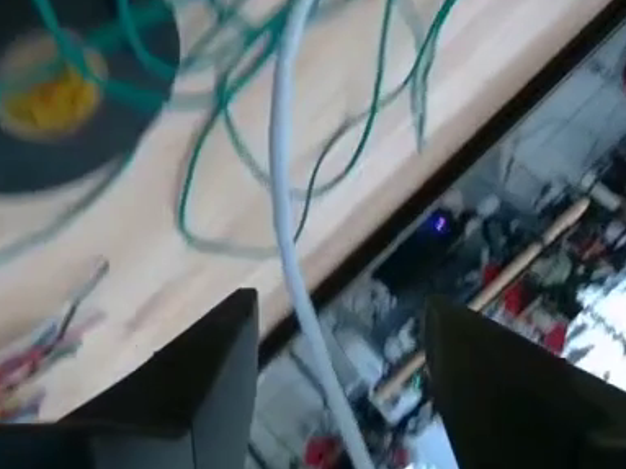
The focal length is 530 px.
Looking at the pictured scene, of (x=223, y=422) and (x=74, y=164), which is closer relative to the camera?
(x=223, y=422)

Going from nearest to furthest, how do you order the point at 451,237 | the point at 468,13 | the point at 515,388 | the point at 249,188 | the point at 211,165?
the point at 515,388, the point at 211,165, the point at 249,188, the point at 468,13, the point at 451,237

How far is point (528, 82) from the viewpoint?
475mm

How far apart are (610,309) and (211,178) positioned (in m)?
3.729

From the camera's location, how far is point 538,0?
1.165ft

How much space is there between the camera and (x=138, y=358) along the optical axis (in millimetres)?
338

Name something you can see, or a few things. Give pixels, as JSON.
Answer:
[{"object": "black ring", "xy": [15, 82]}]

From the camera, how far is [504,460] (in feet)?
0.245

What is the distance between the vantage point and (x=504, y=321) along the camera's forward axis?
2.455 m

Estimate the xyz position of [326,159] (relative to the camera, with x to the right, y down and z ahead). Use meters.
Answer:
(0.008, -0.045, 0.313)

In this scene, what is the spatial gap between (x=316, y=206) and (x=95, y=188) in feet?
0.594

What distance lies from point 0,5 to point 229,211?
17.7 cm

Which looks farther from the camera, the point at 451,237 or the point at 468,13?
the point at 451,237

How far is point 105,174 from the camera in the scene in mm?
194

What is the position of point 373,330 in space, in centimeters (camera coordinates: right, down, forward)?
(30.0, 48.0, 266.4)

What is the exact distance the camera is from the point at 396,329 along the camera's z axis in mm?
2584

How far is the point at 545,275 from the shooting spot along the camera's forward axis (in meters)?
2.359

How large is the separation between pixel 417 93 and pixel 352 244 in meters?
0.174
